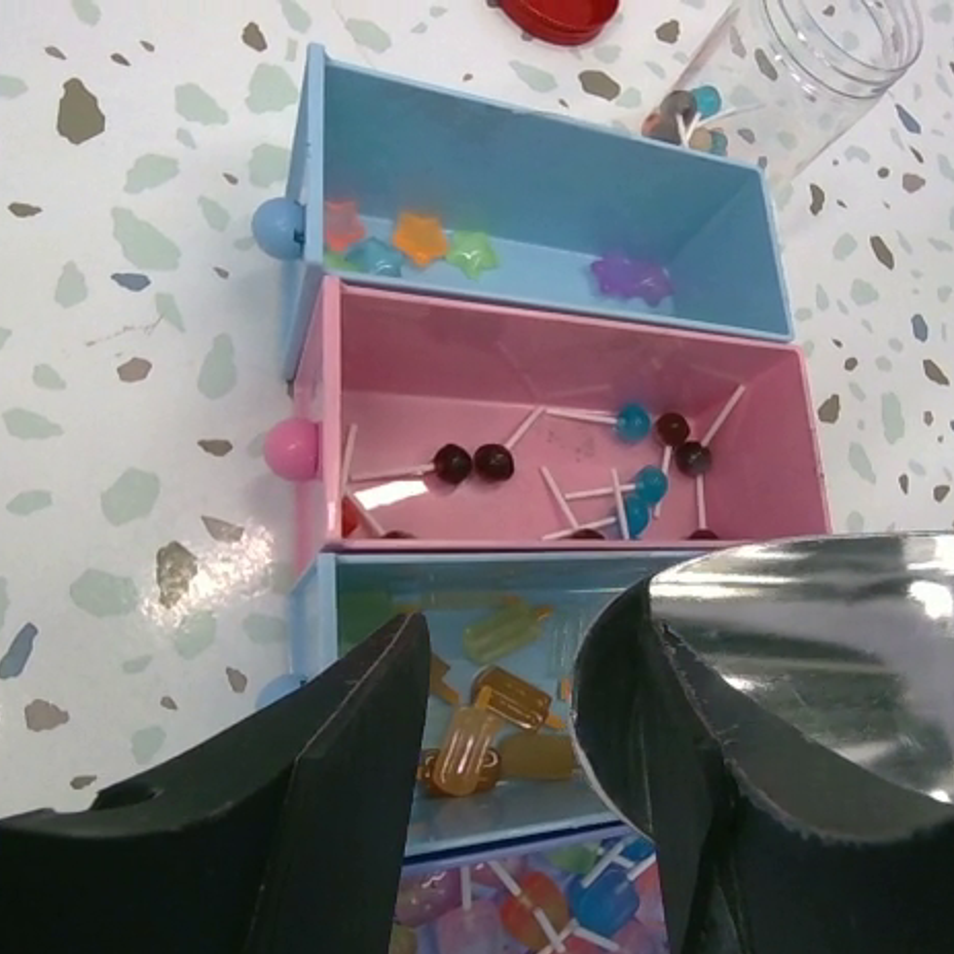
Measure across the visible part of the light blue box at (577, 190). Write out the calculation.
Real size ≈ 18.3 cm
Opposite edges: (257, 215), (761, 177)
Apparent size = √((761 − 257)² + (215 − 177)²) = 505 px
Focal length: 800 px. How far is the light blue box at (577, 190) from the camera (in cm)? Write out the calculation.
Depth = focal length × real size ÷ apparent size = 800 × 18.3 ÷ 505 = 29.0 cm
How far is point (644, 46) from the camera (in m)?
0.39
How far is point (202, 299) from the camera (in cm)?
27.5
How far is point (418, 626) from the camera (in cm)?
13.6
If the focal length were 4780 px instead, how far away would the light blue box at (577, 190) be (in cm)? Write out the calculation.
Depth = focal length × real size ÷ apparent size = 4780 × 18.3 ÷ 505 = 173.2 cm
